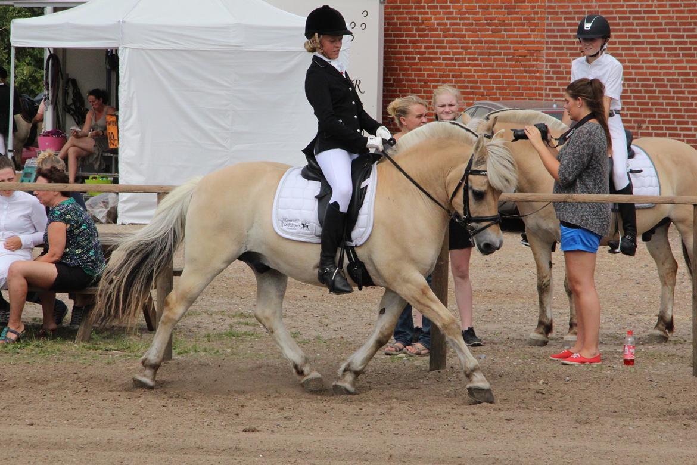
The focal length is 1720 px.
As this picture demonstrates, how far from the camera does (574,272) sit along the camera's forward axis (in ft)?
41.8

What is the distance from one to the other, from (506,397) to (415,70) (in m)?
23.1

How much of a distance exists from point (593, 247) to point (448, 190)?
1918mm

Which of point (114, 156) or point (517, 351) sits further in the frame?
point (114, 156)

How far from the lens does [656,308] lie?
60.5ft

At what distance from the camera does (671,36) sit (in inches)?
1220

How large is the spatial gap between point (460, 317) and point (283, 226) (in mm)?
4541

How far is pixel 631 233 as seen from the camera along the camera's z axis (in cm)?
1457

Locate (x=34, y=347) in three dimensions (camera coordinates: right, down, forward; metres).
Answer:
(-2.56, 0.94, 14.06)

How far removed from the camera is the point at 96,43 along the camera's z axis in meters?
25.3

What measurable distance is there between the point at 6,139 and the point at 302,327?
1613 centimetres

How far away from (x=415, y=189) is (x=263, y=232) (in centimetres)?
109

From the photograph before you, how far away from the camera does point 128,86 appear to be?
26.0m

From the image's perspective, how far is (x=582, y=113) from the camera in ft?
41.2

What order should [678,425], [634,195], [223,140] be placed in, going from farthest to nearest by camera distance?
[223,140], [634,195], [678,425]

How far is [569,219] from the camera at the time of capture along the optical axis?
41.5 feet

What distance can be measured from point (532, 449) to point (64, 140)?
72.1 ft

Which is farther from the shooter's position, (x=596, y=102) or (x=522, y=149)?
(x=522, y=149)

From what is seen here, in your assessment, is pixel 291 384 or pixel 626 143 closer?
pixel 291 384

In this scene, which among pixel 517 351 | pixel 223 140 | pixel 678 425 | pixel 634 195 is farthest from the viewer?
pixel 223 140

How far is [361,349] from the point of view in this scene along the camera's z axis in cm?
1198

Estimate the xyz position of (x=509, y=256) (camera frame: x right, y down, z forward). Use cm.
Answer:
(226, 33, 2430)

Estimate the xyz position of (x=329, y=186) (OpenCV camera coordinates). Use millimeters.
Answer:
(-124, -305, 11398)
